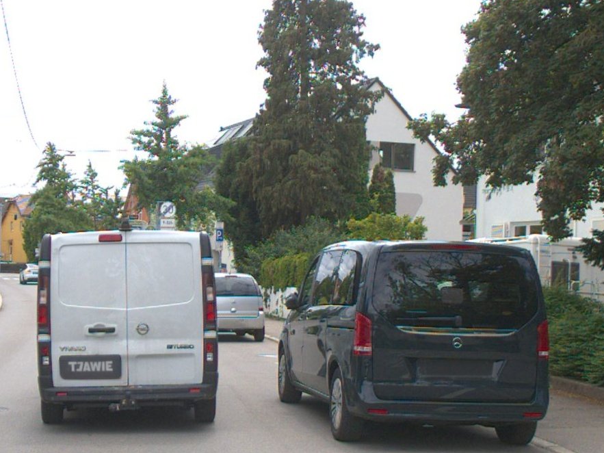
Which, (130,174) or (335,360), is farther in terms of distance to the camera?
(130,174)

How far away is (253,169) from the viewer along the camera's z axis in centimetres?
4647

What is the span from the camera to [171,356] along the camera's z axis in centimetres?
1059

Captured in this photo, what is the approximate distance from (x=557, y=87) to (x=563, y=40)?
4.40 feet

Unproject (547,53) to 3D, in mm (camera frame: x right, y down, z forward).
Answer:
(3329, -2247, 15716)

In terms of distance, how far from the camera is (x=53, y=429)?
10713 mm

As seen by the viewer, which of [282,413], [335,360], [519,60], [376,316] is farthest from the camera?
[519,60]

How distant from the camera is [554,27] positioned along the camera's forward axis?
1537 cm

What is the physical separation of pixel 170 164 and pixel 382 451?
107 feet

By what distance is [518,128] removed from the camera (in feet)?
55.3

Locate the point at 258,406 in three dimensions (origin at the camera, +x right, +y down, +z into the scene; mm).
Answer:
(-512, 2022, 13041)

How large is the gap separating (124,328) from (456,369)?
10.2 ft

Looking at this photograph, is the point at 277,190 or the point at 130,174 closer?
the point at 130,174

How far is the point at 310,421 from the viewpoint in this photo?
1174cm

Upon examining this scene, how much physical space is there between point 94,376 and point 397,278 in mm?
3316

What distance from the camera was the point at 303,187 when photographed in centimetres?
4423

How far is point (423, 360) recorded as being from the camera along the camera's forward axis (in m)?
10.1

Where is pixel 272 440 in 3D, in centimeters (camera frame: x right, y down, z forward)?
(-28, 191, 1037)

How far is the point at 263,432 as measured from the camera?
10772 mm

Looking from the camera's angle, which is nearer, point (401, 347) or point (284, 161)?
point (401, 347)

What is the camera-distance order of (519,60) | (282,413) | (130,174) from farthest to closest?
(130,174)
(519,60)
(282,413)

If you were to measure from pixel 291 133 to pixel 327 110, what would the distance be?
170cm

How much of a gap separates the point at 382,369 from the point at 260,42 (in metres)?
38.1
